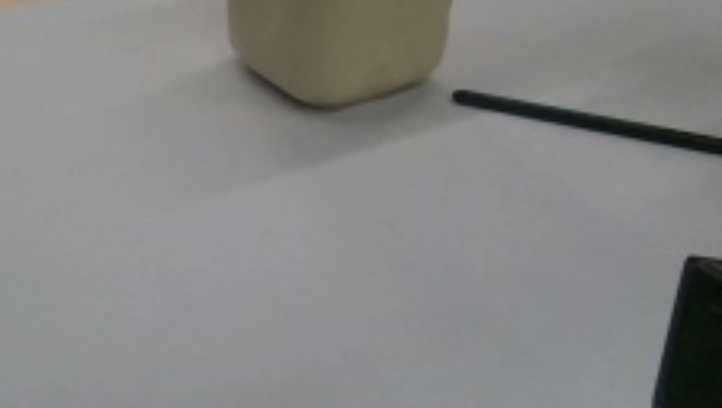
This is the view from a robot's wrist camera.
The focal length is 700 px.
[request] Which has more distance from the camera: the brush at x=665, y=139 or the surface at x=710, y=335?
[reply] brush at x=665, y=139
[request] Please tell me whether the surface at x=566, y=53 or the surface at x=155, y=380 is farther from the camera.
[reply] surface at x=566, y=53
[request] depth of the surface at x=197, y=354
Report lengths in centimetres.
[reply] 19.3
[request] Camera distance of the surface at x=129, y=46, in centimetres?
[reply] 35.2
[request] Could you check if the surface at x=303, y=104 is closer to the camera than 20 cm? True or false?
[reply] False
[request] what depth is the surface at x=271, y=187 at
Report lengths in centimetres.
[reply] 26.2
